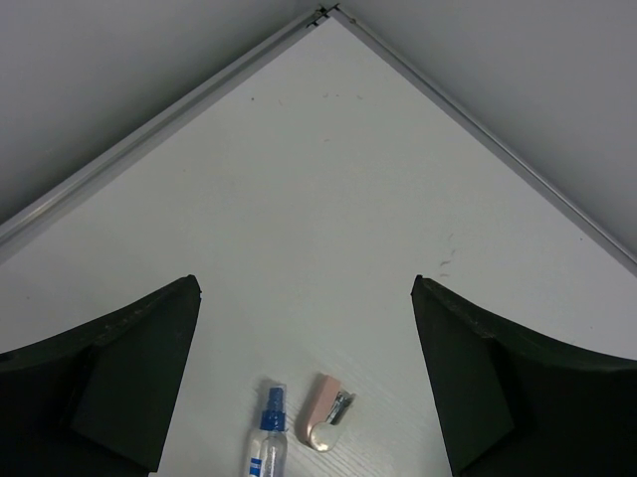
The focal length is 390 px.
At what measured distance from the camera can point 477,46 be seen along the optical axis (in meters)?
0.570

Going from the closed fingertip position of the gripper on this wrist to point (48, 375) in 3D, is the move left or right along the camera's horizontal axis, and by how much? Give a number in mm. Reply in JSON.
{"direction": "left", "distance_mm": 42}

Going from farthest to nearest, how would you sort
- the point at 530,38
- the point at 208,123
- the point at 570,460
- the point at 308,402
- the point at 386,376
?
the point at 530,38 > the point at 208,123 > the point at 386,376 > the point at 308,402 > the point at 570,460

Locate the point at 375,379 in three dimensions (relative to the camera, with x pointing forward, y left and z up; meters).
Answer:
(0.418, -0.057, -0.151)

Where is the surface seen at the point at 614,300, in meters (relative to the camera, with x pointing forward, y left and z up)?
(0.565, -0.428, -0.090)

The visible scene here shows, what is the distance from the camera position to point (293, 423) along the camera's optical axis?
37.8 centimetres

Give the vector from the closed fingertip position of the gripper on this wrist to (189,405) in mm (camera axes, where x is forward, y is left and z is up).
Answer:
(207, 115, -135)

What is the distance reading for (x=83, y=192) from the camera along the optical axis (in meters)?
0.405

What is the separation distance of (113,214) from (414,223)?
13.79 inches

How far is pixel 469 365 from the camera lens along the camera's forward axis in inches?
3.77

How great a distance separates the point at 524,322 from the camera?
0.503 meters

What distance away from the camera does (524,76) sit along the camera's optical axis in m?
0.561

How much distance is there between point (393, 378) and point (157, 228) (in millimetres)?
299

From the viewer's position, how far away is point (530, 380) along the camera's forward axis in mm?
68

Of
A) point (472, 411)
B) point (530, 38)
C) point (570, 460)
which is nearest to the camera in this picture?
point (570, 460)

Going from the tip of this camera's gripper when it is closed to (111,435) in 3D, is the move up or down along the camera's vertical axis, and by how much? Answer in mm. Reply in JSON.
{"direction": "down", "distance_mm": 27}

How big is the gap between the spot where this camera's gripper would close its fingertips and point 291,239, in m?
0.299

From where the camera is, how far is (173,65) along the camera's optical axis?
51.7cm

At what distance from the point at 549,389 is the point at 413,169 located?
1.635 ft

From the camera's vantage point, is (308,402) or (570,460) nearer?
(570,460)

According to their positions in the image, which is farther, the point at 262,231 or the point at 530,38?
the point at 530,38

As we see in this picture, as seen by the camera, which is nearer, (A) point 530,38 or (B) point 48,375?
(B) point 48,375

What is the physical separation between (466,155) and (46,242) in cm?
53.6

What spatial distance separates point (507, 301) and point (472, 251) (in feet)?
0.255

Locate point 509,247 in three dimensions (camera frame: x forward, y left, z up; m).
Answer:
(0.540, -0.260, -0.012)

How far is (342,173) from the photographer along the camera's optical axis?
1.638 ft

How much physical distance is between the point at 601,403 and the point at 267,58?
1.845 feet
